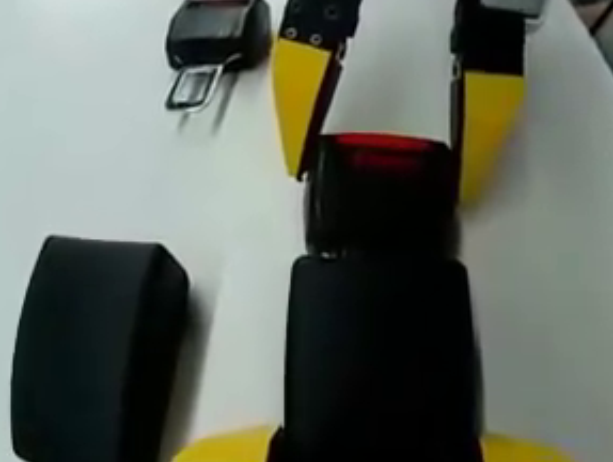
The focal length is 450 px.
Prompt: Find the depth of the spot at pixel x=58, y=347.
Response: 12.1 centimeters.

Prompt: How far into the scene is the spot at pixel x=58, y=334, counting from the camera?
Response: 12.3 centimeters.

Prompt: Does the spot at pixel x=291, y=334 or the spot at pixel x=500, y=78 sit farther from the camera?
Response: The spot at pixel x=500, y=78.

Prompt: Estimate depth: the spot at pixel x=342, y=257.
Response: 12.4 centimeters.

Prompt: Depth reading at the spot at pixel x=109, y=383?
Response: 11.7 centimeters.

